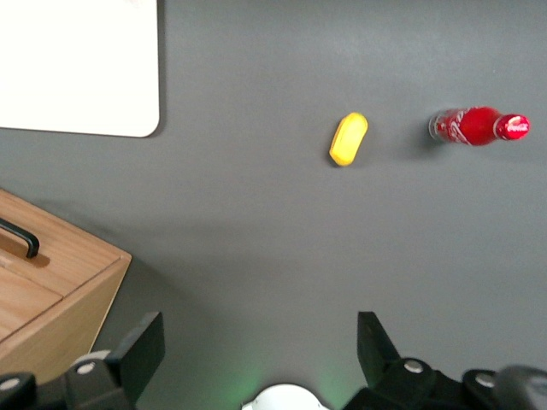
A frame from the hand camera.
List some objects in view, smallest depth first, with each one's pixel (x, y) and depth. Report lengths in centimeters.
- red soda bottle: [473, 125], 40.2 cm
- wooden box: [55, 303], 42.8 cm
- white rectangular board: [89, 67], 52.3 cm

